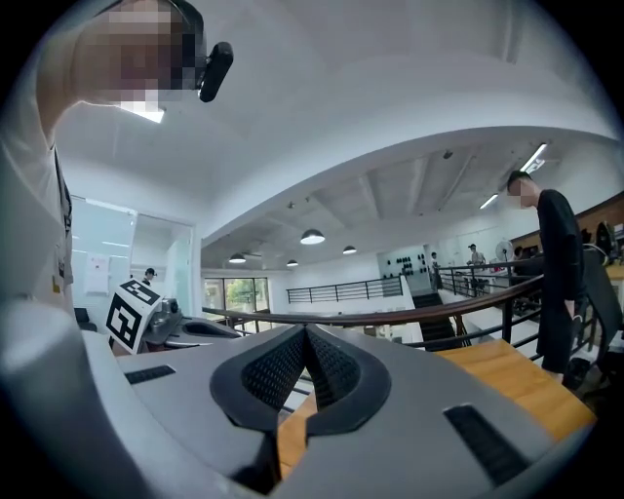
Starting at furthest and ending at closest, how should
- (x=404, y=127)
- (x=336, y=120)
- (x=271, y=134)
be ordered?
(x=271, y=134) > (x=336, y=120) > (x=404, y=127)

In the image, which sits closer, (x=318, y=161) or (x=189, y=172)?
(x=318, y=161)

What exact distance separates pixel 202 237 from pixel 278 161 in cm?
180.0

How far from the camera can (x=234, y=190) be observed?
6.177ft

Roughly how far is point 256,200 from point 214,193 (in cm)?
140.6

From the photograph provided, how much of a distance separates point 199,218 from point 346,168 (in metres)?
2.449

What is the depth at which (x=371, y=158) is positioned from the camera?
102.4 cm

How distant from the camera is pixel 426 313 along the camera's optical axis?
69.9 cm

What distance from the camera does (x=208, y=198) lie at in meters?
2.273

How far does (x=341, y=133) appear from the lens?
1147 millimetres

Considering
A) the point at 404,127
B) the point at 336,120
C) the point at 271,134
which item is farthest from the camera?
the point at 271,134

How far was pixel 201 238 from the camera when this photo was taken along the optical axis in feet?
7.084

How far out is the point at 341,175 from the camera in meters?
1.219

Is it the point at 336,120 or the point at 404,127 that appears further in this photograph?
the point at 336,120

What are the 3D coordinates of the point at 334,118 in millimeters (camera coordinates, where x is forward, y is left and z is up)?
(1221, -238, 1356)

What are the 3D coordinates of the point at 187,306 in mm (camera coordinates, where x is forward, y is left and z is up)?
(1813, 1937, -896)

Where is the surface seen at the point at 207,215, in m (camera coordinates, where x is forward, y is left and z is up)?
(2.240, 1.836, 0.586)

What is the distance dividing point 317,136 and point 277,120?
2.634 ft

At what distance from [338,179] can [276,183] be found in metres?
0.649

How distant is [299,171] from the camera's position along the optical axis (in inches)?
51.72

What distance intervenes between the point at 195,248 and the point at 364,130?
2770 mm

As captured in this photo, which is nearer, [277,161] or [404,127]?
[404,127]

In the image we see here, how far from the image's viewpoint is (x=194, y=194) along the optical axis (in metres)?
2.079
